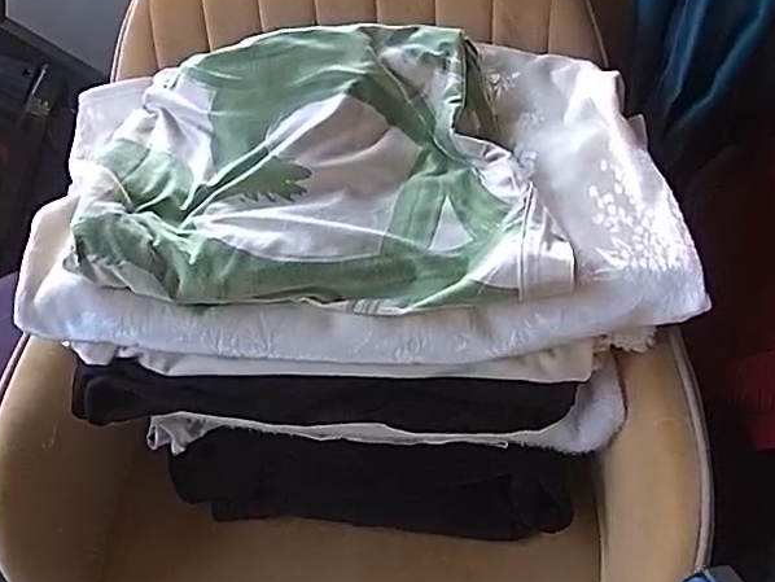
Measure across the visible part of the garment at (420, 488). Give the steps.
Actual size ≈ 36.1 cm
Endpoints: (170, 474), (573, 497)
Size in the image = √((573 − 170)² + (497 − 474)²) = 404 px
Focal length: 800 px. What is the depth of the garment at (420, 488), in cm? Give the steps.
Depth = focal length × actual size / size in the image = 800 × 36.1 / 404 = 71.5 cm
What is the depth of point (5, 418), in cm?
62.9
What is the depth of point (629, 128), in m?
0.548
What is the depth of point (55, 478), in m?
0.651
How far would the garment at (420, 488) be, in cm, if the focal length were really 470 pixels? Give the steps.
Depth = focal length × actual size / size in the image = 470 × 36.1 / 404 = 42.0 cm
